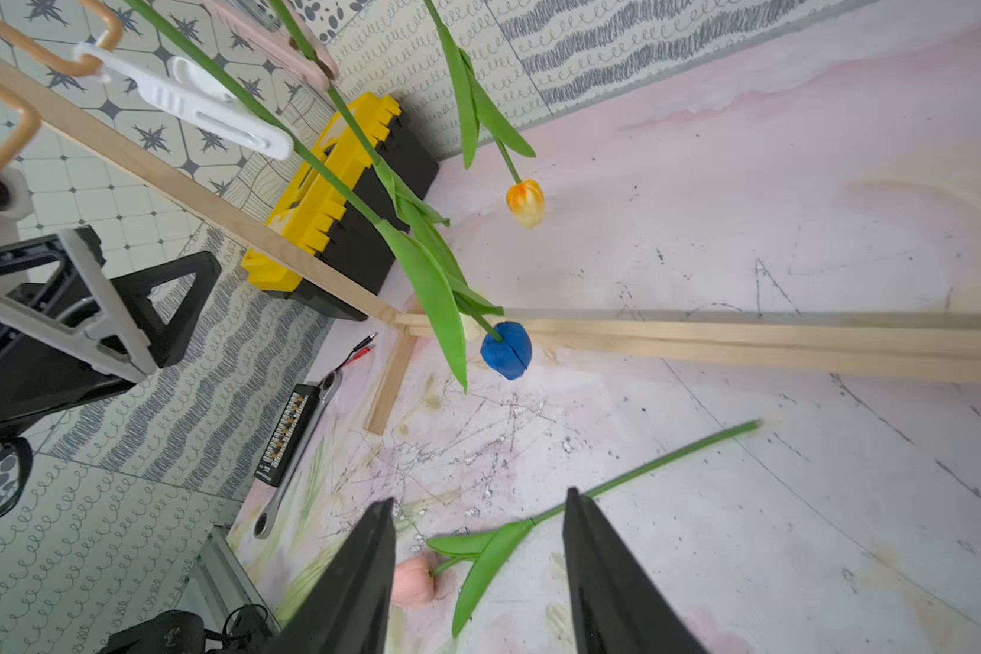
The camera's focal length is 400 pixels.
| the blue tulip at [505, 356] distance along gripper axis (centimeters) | 17.4 |
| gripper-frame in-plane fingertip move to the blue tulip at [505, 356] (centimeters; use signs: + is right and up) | (2.0, -7.7) |
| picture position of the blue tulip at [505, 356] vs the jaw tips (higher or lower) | higher |
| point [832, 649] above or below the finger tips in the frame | below |
